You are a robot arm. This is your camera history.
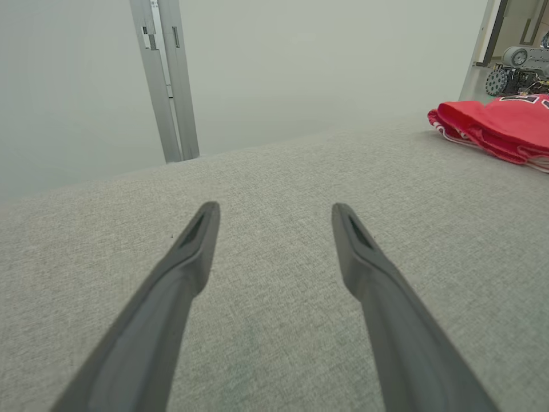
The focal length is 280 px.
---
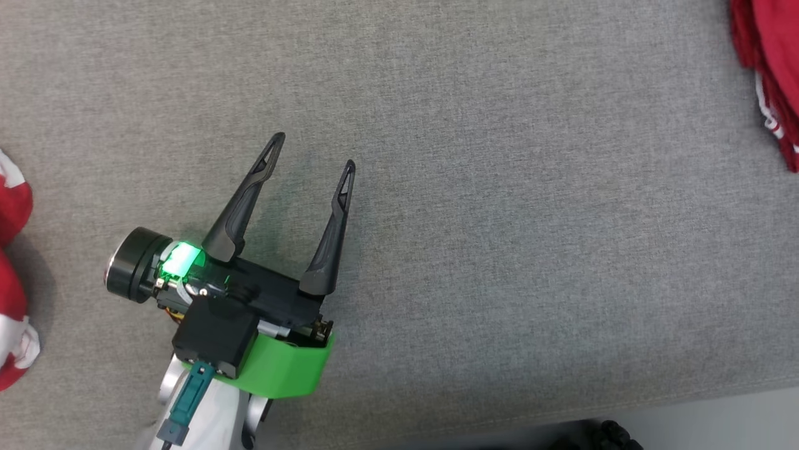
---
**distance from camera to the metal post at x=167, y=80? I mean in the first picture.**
53.2 cm

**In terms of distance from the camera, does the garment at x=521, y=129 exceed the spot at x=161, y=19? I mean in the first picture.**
No

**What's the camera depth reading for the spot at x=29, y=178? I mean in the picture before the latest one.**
49.9 cm

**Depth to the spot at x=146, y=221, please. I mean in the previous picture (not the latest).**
21.1 cm

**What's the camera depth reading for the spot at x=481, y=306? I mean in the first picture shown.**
15.3 cm

